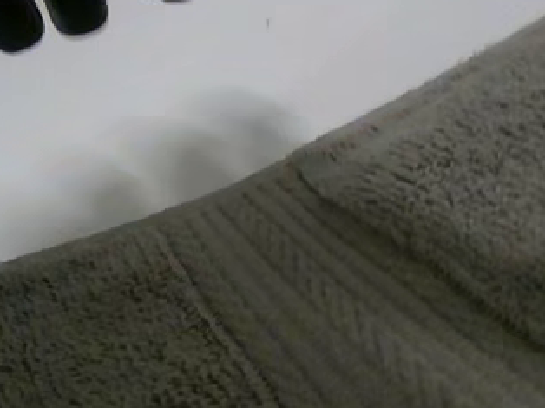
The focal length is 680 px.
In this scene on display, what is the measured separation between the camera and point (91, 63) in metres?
0.353

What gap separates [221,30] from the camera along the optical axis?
33.3 centimetres

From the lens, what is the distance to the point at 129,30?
1.222ft

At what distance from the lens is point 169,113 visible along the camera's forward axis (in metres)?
0.281

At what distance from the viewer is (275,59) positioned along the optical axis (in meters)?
0.290

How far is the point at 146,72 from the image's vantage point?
0.321 metres

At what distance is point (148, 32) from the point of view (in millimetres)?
361

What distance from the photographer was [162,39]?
0.348m

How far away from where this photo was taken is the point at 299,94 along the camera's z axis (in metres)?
0.263
